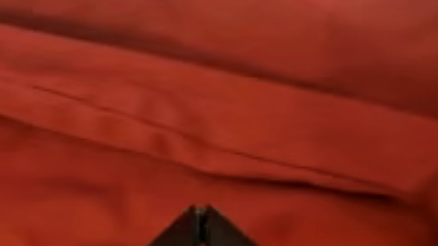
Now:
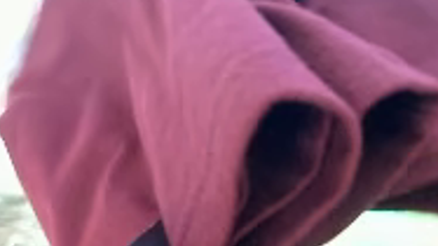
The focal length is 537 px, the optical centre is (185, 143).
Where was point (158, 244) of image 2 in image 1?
on the gripper
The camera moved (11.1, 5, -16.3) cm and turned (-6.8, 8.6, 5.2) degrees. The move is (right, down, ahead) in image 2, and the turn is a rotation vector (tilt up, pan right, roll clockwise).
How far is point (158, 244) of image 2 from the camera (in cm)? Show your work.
In image 1: it moves with the camera, so can't triangulate
Depth ≈ 13.3 cm
